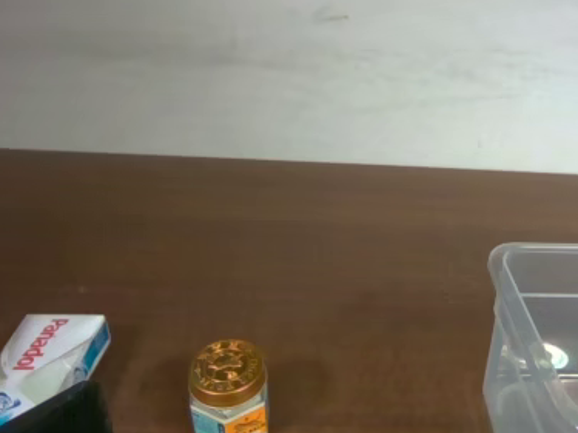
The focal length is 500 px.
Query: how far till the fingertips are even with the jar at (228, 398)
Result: 11.7 cm from the fingertips.
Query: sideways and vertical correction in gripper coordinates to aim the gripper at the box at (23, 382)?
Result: To center the box at (23, 382) on the tool axis, the gripper moves 17.9 cm to the left and 12.0 cm down.
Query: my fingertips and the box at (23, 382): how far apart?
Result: approx 25.3 cm
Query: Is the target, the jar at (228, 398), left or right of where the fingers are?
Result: Pretty sure it's left.
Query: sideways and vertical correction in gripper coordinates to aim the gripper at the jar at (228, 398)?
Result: Move 6.4 cm to the left and 11.4 cm down.
